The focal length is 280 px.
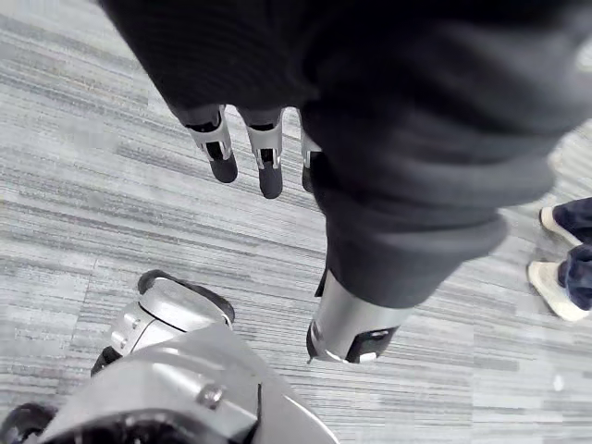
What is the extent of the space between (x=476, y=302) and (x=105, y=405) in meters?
0.874

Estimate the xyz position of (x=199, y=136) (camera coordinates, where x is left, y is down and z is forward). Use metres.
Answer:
(0.053, -0.048, 0.140)

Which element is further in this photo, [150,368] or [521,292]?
[521,292]

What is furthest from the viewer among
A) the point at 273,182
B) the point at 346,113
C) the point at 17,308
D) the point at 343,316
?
the point at 17,308

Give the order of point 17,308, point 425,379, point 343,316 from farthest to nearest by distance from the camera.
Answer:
point 425,379, point 17,308, point 343,316

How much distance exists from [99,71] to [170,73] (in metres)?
0.623

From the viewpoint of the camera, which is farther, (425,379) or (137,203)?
(425,379)

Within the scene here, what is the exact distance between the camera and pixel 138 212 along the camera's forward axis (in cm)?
51.9

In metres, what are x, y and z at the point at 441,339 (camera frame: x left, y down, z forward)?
(-0.357, 0.279, 0.726)

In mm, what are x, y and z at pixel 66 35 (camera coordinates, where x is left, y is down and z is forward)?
(447, -370, 510)

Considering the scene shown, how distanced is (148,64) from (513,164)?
0.322 ft

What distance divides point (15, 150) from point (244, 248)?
424 millimetres

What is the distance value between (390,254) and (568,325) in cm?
116.4

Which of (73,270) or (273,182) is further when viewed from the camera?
(73,270)

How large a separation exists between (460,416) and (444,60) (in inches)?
36.22

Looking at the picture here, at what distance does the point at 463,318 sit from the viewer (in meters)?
0.755

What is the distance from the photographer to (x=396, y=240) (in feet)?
0.249

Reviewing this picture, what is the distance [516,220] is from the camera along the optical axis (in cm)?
86.3

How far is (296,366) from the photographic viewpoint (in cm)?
57.9

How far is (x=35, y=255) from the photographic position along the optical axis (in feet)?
1.522

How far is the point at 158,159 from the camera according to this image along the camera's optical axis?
54.1cm

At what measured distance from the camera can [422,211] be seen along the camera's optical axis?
70 mm

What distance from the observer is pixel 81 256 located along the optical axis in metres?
0.484
